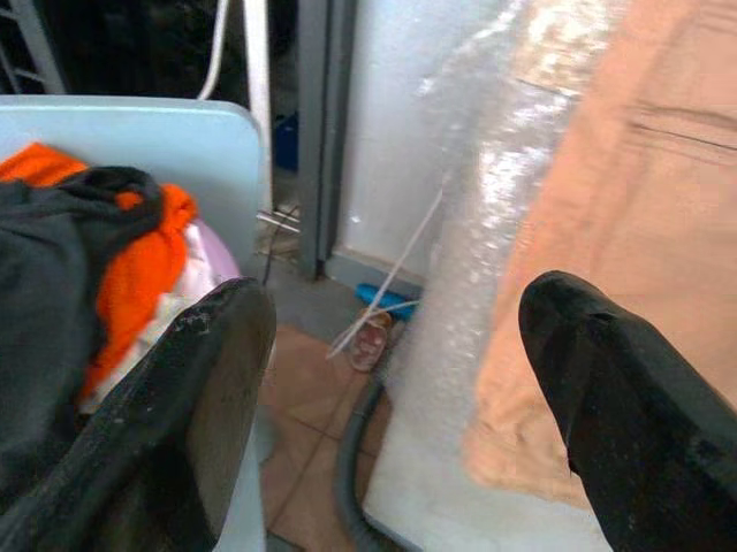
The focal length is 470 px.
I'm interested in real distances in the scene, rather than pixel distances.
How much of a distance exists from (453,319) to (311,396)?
0.67 metres

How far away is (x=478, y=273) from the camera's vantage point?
282 mm

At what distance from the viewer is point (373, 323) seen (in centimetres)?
99.8

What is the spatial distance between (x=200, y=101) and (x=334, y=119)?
0.46 meters

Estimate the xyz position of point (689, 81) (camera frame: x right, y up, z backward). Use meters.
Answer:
(0.127, 0.078, -0.184)

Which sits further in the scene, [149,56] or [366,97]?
[149,56]

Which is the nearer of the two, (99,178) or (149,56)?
(99,178)

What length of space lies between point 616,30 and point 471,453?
223mm

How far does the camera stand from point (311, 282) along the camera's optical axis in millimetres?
1075

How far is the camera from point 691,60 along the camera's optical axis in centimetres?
18.2

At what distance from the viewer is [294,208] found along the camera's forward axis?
44.48 inches

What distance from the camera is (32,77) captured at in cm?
100.6

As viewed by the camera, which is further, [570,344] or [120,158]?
[120,158]

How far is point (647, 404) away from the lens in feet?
0.20

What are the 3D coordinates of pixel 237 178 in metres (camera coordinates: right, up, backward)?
(-0.126, 0.094, -0.450)

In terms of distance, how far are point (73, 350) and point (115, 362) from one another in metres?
0.03

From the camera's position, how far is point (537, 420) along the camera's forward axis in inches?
9.38

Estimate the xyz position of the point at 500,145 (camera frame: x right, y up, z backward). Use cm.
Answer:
(6.8, 6.8, -24.3)

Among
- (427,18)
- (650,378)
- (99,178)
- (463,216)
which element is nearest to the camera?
(650,378)

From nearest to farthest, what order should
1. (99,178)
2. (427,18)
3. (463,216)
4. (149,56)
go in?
(463,216) < (99,178) < (427,18) < (149,56)

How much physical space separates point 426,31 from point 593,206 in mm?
637

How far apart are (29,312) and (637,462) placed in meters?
0.31

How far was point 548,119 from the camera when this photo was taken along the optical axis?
22.1 cm
